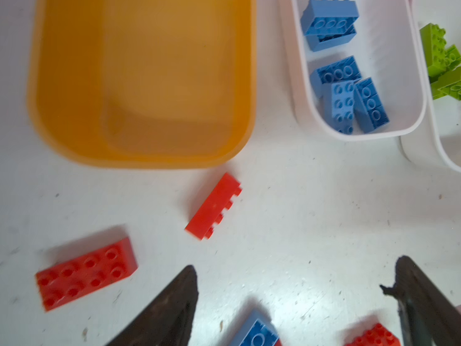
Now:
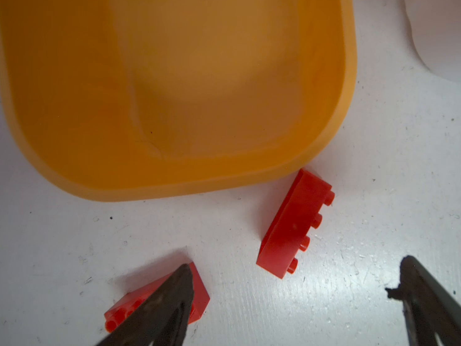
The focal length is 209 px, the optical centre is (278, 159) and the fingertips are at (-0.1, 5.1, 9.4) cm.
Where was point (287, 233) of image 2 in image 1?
[208, 209]
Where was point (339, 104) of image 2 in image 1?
[244, 135]
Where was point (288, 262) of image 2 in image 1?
[206, 229]
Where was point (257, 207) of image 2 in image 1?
[189, 197]
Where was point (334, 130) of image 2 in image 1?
[241, 147]
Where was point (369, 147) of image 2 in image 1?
[268, 167]
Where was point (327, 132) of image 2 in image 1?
[237, 148]
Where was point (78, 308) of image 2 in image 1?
out of view
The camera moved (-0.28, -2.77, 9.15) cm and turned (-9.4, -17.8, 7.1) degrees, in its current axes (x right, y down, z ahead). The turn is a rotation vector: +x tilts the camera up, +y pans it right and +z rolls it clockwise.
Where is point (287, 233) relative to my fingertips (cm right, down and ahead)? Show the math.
Same point in image 1: (208, 209)
Lens distortion: small
Corrected for the turn = (208, 209) rotated by (9.4, 17.8, -7.1) degrees = (280, 176)
Disparity in y = 176 − 233 = -57 px
Pixels from centre = 176 − 159 = 17 px
Depth = (focal length × move down − pixels from centre × move ahead) / disparity = (209 × (-2.77) − 17 × 9.15) / (-57) = (-578.93 − 155.55) / (-57) = -734.48 / (-57) = 12.9 cm
Right of the camera ≈ 0.5 cm
Down from the camera ≈ 4.3 cm
From the fingertips = (right, down, depth) − fingertips = (0.5, 4.3, 12.9) − (-0.1, 5.1, 9.4) = (0.6, -0.8, 3.5) cm
Between the fingers? no
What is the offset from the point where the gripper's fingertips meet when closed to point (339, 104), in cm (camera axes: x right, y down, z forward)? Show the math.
Same point in image 1: (244, 135)
Lens distortion: small, but non-square pixels can throw off triangulation
Depth ≈ 9.2 cm
Right of the camera = (x − centre x) × depth / focal length = (339 − 278) × 9.2 / 209 = 2.7 cm
Down from the camera = (y − centre y) × depth / focal length = (104 − 159) × 9.2 / 209 = -2.4 cm
From the fingertips = (right, down, depth) − fingertips = (2.7, -2.4, 9.2) − (-0.1, 5.1, 9.4) = (2.8, -7.5, -0.2) cm
Between the fingers? no
